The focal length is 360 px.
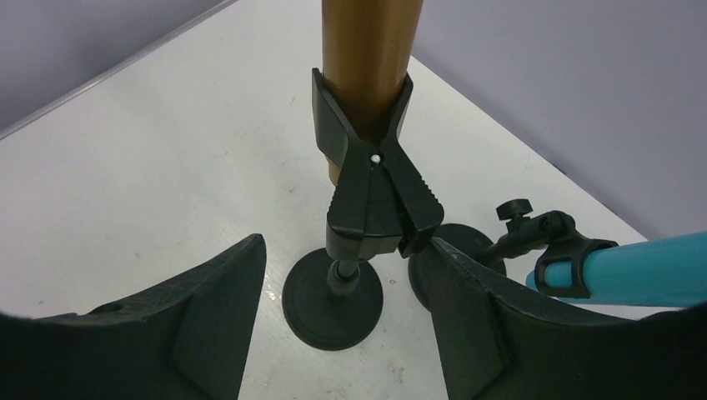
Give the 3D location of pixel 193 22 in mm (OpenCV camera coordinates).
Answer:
(-238, -269, 544)

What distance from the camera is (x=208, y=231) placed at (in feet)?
1.361

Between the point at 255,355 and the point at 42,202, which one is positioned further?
the point at 42,202

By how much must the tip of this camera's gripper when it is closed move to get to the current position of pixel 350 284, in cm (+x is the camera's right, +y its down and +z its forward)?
(0.3, 4.6, 12.2)

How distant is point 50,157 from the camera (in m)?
0.427

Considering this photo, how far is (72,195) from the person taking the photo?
16.26 inches

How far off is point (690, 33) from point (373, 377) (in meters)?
0.437

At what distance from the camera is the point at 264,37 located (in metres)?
0.531

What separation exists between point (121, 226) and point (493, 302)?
17.19 inches

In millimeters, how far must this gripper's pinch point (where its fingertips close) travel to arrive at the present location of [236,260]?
50

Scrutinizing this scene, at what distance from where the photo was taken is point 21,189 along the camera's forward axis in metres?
0.409

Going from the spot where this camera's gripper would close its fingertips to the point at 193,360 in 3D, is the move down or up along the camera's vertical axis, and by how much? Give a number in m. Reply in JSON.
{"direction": "down", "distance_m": 0.018}

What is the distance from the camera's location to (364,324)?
15.12 inches

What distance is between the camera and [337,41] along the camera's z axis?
0.118m

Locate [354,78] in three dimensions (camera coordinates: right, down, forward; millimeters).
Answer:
(1, -42, 127)

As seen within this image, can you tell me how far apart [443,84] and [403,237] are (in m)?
0.467

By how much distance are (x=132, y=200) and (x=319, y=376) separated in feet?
0.952

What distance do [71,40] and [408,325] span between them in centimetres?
54.6

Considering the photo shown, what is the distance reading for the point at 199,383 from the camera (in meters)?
0.084

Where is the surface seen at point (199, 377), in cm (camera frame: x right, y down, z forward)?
(-3.5, 4.2, 8.4)

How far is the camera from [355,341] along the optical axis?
380 millimetres

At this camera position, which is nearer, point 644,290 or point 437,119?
point 644,290

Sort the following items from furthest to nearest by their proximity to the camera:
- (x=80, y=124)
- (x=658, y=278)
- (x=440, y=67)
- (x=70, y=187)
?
(x=440, y=67) > (x=80, y=124) > (x=70, y=187) > (x=658, y=278)

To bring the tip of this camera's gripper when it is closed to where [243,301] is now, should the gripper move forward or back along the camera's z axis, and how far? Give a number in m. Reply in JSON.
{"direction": "back", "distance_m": 0.033}

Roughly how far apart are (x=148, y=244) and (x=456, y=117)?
1.404 ft

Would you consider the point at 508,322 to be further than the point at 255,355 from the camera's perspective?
No

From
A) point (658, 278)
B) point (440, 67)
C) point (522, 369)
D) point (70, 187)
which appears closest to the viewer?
point (522, 369)
